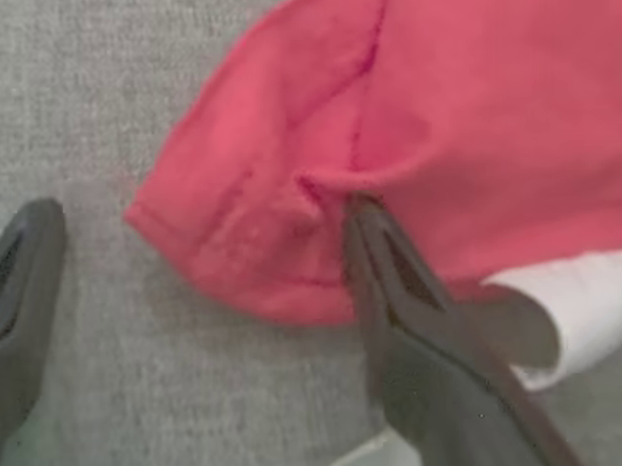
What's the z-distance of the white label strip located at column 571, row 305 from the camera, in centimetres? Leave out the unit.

10.1

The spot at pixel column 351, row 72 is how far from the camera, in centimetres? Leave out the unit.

11.3

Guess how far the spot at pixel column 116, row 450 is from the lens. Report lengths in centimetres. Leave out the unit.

9.0

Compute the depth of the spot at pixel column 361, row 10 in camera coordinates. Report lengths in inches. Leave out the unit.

4.5

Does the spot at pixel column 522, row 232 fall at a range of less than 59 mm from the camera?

nope

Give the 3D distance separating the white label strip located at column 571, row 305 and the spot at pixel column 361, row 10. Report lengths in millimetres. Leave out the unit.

55

